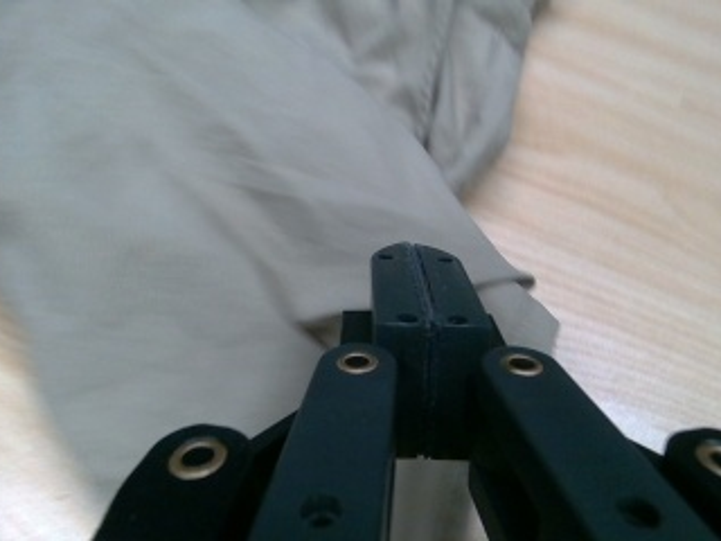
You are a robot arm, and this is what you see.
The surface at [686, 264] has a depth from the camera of 18.1 cm.
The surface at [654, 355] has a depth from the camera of 16.2 cm.
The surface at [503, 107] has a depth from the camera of 20.3 cm.
